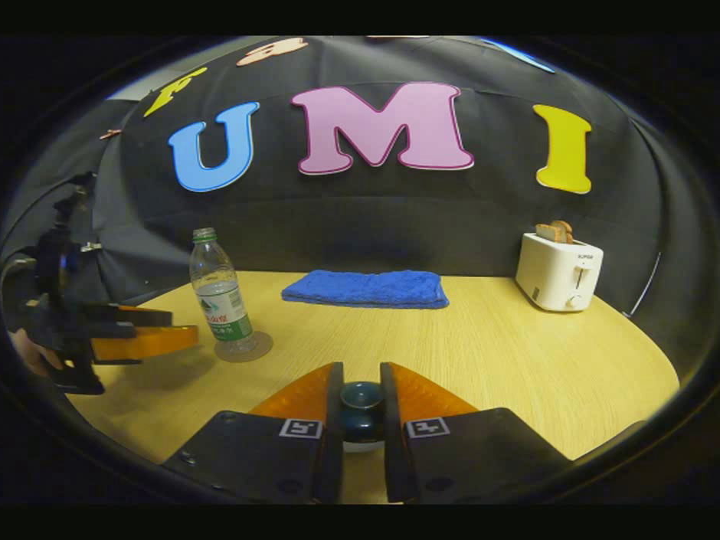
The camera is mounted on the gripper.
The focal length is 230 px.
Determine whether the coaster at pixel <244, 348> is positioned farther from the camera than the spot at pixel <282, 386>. Yep.
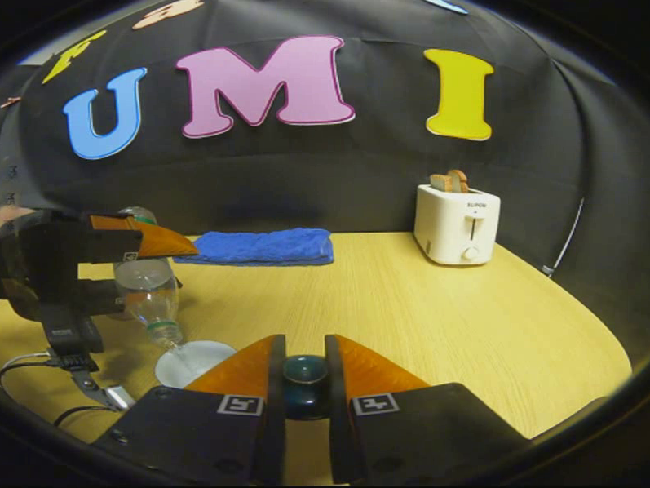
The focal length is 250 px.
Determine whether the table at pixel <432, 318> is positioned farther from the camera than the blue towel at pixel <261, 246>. Nope.
